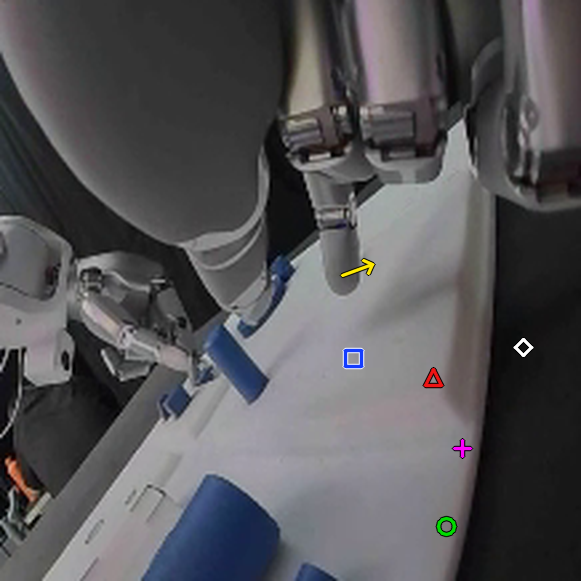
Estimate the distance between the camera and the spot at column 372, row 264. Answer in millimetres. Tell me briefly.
Close to 190 mm.
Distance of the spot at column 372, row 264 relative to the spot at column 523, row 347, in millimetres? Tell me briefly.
Looks like 99 mm.
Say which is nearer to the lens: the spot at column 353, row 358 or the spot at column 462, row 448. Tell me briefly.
Going with the spot at column 462, row 448.
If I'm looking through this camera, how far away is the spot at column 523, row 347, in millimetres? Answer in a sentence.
I'd estimate 98 mm.
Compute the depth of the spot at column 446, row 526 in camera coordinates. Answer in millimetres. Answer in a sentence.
It's 79 mm away.
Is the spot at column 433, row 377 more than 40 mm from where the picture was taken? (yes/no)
Yes.
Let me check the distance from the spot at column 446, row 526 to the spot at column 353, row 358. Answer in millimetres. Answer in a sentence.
I get 73 mm.
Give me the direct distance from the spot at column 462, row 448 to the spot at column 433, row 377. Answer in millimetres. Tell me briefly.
Around 18 mm.
